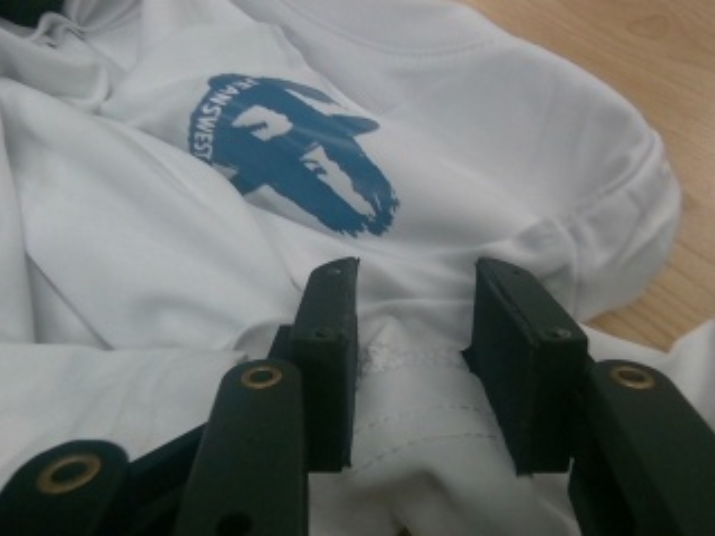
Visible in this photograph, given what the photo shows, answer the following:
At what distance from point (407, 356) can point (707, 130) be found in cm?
11.9

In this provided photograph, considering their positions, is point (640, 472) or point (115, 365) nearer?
point (640, 472)

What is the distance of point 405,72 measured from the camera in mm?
143

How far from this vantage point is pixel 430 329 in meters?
0.102

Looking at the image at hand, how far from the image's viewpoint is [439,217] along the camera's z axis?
10.8 centimetres

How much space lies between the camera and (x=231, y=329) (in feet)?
0.336

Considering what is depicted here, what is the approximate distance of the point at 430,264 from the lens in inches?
4.27

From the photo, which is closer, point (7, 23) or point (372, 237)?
point (372, 237)

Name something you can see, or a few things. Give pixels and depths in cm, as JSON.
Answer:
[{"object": "blue printed logo", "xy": [293, 152], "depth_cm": 11.8}]

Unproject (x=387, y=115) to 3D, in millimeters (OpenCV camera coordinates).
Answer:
(9, -45, 141)

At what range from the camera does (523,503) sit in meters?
0.081

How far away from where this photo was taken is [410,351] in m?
0.098

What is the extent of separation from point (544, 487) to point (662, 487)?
0.037 meters

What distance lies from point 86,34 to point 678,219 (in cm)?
20.1

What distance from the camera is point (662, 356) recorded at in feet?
0.296

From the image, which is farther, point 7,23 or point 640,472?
point 7,23

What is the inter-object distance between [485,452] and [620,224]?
0.054 meters

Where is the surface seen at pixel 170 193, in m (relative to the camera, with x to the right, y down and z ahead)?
(-0.045, -0.018, 0.119)
